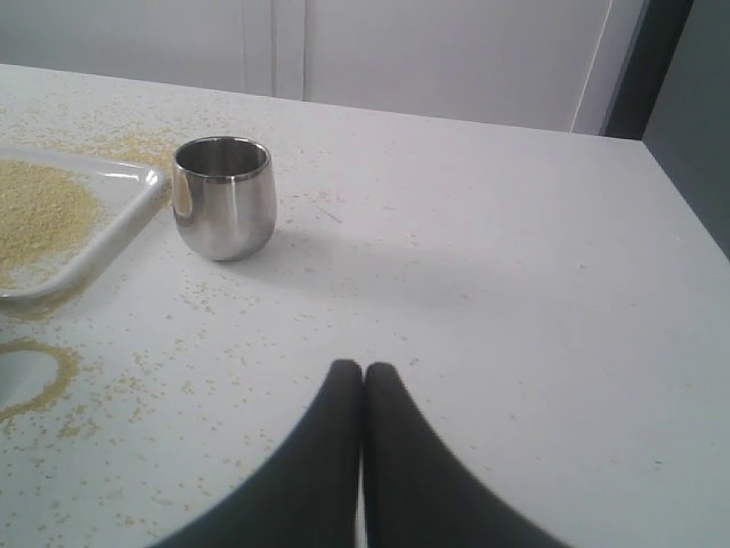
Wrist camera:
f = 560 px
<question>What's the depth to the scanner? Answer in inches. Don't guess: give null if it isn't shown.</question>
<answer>null</answer>
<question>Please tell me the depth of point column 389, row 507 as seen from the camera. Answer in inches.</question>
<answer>It's about 2.6 inches away.</answer>
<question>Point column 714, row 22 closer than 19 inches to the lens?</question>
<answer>nope</answer>
